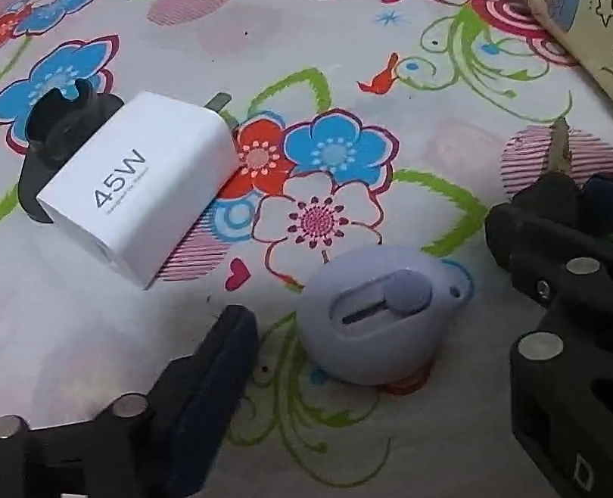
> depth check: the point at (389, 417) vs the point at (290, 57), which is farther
The point at (290, 57)
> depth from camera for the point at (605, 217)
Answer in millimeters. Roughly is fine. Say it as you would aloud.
One hundred twenty-three millimetres
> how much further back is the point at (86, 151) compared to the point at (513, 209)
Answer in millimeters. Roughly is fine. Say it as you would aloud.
Twenty-five millimetres
